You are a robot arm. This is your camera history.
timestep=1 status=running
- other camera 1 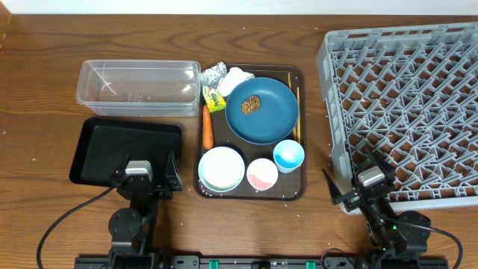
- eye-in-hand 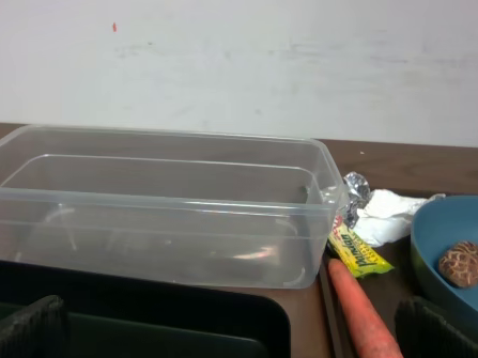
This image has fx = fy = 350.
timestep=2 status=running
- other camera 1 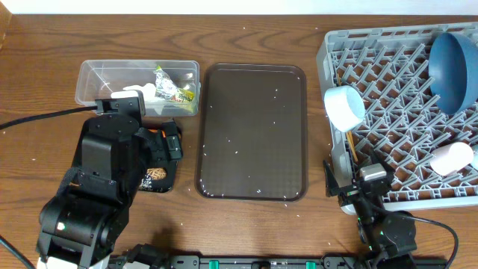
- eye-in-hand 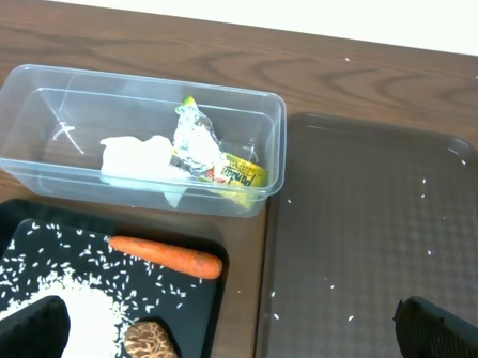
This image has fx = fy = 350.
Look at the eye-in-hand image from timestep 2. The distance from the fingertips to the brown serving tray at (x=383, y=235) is 39.8 centimeters.
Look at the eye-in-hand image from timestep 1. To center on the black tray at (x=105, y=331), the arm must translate left.
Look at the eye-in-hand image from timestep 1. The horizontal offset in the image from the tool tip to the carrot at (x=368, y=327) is 9.9 centimeters right.
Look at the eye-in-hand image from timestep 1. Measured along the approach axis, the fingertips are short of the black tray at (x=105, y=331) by 12.4 centimeters.
